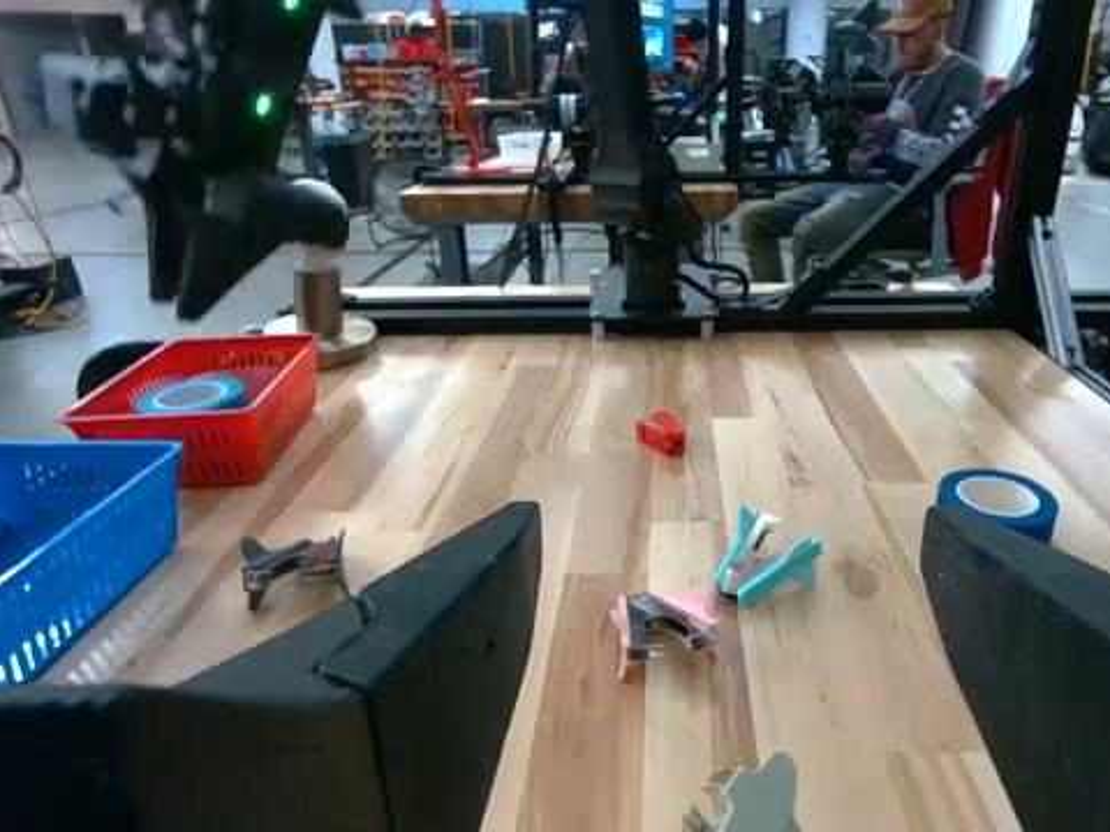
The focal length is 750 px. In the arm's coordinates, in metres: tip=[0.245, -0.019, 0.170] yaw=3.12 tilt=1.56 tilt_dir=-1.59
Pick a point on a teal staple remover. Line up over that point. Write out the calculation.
Teal staple remover: at (748, 576)
Where the gripper would land: below the picture
Error right in the picture ≈ 0.029 m
Error up in the picture ≈ 0.236 m
Picture right, in the arm's axes = (cos(yaw), sin(yaw)) = (cos(3.12), sin(3.12)) = (-1.000, 0.022)
Picture up, in the arm's axes = (-sin(yaw), cos(yaw)) = (-0.022, -1.000)
Move = error right × picture right + error up × picture up = 0.029 × (-1.000, 0.022) + 0.236 × (-0.022, -1.000) = (-0.034, -0.235) m
Target = tip + move = (0.245, -0.019) + (-0.034, -0.235) = (0.211, -0.254) m
Length of the move = √((-0.034)² + (-0.235)²) = 0.237 m
Lined up before moving (within 0.02 m)? 0.237 ≥ 0.02, so no
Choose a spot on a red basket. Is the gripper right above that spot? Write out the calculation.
Red basket: at (234, 440)
Where the gripper would land: below the picture
Error right in the picture ≈ -0.281 m
Error up in the picture ≈ 0.333 m
Picture right, in the arm's axes = (cos(yaw), sin(yaw)) = (cos(3.12), sin(3.12)) = (-1.000, 0.022)
Picture up, in the arm's axes = (-sin(yaw), cos(yaw)) = (-0.022, -1.000)
Move = error right × picture right + error up × picture up = -0.281 × (-1.000, 0.022) + 0.333 × (-0.022, -1.000) = (0.274, -0.339) m
Target = tip + move = (0.245, -0.019) + (0.274, -0.339) = (0.519, -0.358) m
Length of the move = √(0.274² + (-0.339)²) = 0.436 m
Lined up (within 0.02 m)? 0.436 ≥ 0.02, so no
